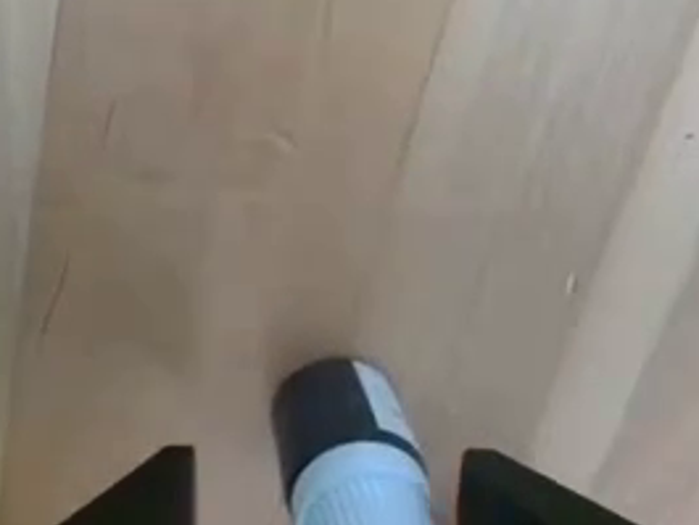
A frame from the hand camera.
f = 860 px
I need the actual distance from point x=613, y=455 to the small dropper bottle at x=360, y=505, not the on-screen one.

6.0 centimeters.

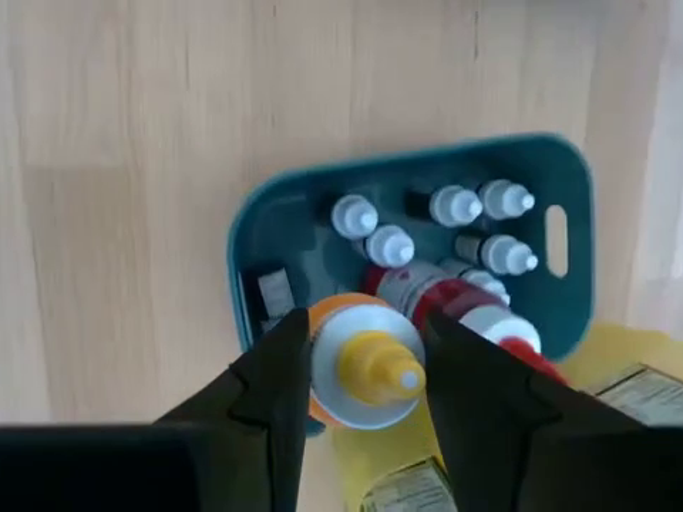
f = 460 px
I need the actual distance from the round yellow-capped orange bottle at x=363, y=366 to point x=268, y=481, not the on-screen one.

3.8 centimeters.

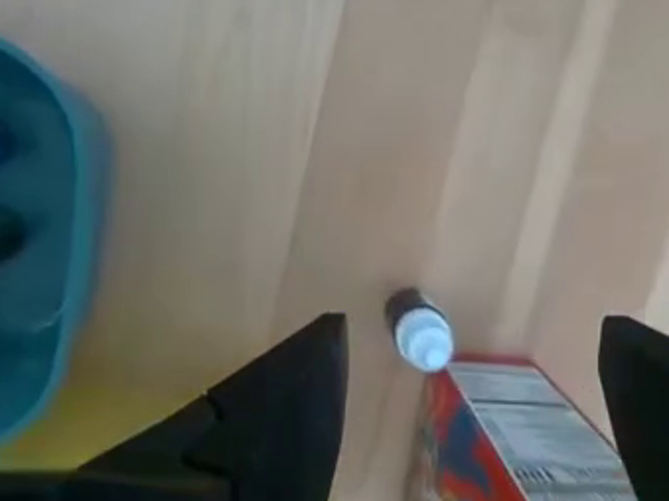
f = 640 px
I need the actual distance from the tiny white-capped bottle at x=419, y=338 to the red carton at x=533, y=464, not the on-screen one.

5.1 centimeters.

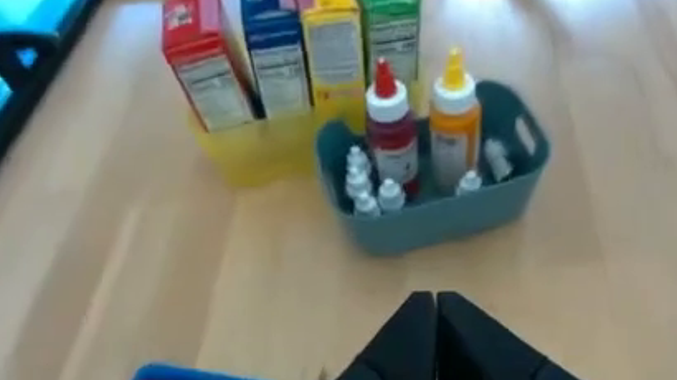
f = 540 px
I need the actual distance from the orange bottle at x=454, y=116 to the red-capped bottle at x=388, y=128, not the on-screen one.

4.4 centimeters.

